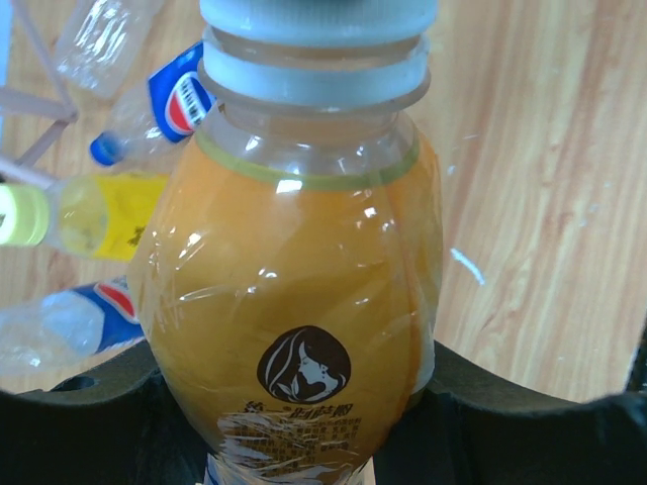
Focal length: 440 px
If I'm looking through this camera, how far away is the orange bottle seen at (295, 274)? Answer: About 2.2 inches.
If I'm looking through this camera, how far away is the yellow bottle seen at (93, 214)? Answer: About 9.0 inches.
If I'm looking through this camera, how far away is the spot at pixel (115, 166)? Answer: About 17.8 inches.
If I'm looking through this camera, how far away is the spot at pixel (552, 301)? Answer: About 12.0 inches.
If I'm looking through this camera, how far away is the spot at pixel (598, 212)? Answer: About 11.5 inches.
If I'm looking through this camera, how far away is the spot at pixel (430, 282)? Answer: About 2.7 inches.
